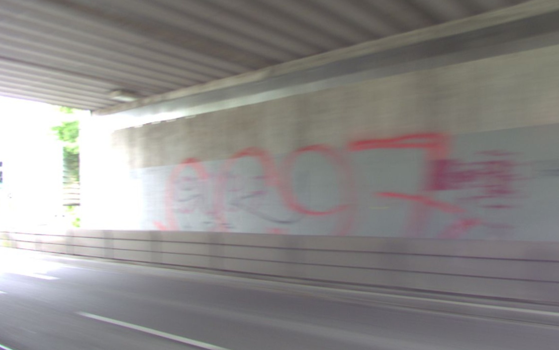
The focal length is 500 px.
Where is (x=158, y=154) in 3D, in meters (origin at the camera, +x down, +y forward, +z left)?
(-0.61, 15.73, 3.76)

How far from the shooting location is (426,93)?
984 centimetres

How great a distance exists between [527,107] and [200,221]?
905 cm

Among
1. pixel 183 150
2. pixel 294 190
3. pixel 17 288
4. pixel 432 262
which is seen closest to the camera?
pixel 432 262

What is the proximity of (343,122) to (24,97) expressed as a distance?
1082 centimetres

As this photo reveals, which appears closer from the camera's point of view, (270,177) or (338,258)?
(338,258)

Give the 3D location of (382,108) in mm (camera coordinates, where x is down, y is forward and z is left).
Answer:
(-1358, 10421, -2163)

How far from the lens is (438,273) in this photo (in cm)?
699

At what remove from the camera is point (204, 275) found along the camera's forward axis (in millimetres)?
9983

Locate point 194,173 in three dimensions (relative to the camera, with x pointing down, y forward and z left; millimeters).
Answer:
(-34, 14533, 2453)

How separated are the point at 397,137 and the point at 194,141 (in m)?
6.55

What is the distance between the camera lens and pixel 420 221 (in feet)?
32.1

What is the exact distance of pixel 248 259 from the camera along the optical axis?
9.52 meters

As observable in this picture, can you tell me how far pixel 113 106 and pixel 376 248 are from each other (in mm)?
12622

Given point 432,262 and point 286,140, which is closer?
point 432,262

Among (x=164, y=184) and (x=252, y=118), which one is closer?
(x=252, y=118)

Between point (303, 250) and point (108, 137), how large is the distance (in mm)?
11568

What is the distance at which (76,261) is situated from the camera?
13420 millimetres

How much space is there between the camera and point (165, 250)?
1133 cm

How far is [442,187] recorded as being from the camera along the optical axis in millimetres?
9523

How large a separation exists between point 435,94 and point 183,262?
6269mm

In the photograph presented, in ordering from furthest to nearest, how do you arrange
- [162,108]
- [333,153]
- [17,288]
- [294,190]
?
[162,108], [294,190], [333,153], [17,288]

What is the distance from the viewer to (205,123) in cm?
1431
